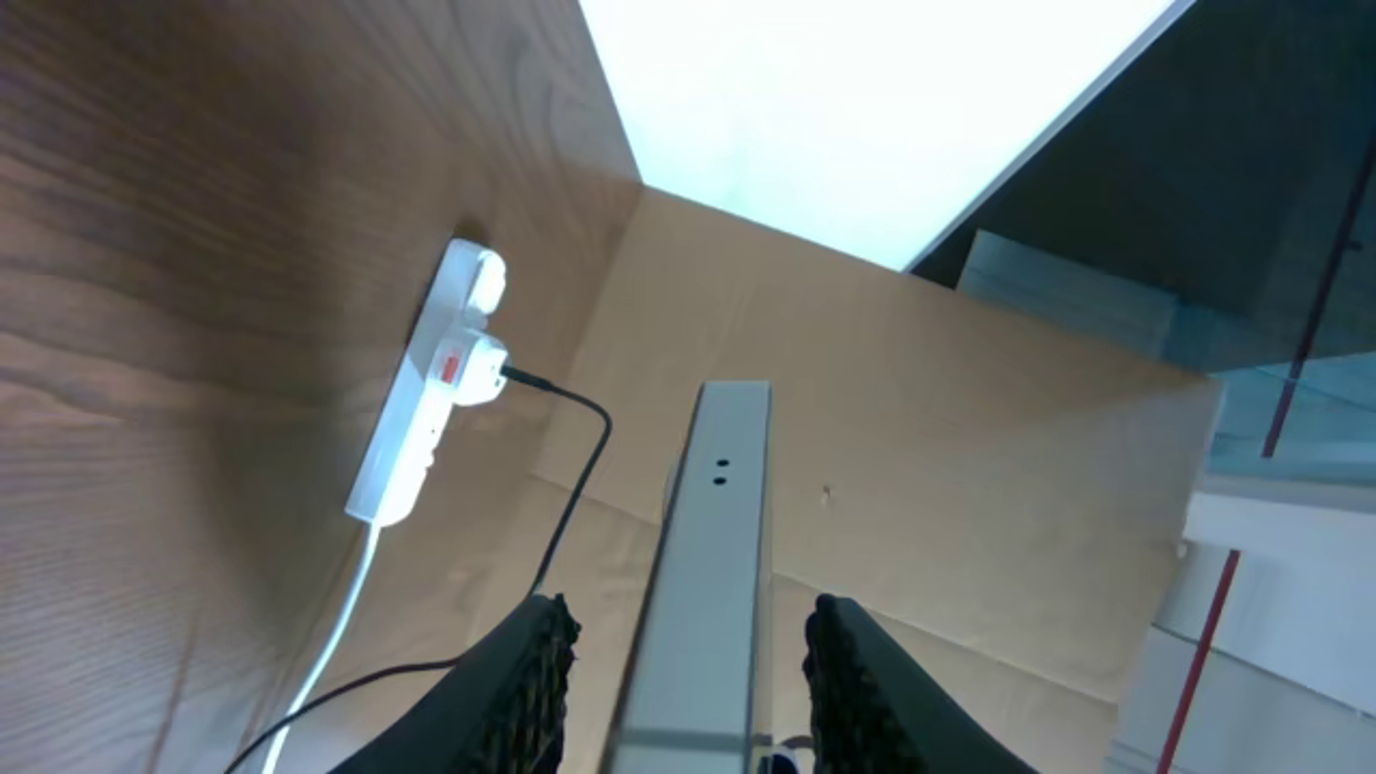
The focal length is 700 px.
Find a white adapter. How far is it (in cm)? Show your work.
Pixel: (452, 377)
Edge pixels: (392, 523), (498, 257)
Size in the image = √((498 − 392)² + (523 − 257)²) = 286 px
True size ≈ 20.4 cm
Distance = focal length × true size ÷ size in the image = 700 × 20.4 ÷ 286 = 49.9 cm
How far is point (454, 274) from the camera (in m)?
0.477
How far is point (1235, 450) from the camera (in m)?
2.536
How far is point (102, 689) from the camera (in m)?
0.319
